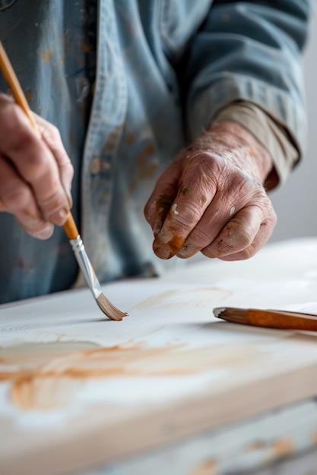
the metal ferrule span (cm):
5
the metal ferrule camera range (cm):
81
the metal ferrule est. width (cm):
1
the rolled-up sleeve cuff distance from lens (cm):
100
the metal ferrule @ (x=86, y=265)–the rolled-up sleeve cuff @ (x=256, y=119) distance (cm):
30
